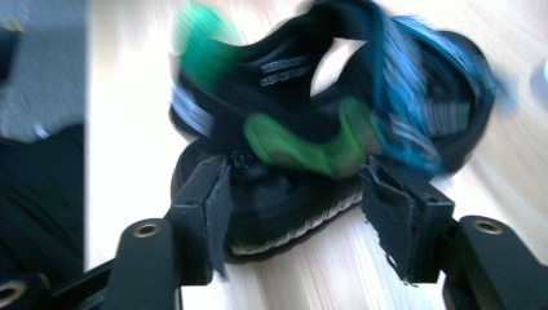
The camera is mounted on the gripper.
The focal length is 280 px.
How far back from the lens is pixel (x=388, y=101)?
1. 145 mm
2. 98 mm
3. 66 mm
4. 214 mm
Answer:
2
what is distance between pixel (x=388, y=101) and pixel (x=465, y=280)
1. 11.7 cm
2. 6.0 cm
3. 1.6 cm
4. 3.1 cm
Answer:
2
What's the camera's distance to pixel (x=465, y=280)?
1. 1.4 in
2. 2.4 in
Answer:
2
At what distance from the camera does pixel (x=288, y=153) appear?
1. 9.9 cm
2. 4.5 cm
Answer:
1
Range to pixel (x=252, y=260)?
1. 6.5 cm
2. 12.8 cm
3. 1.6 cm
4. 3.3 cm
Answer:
2
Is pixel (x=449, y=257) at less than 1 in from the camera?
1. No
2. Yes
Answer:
1
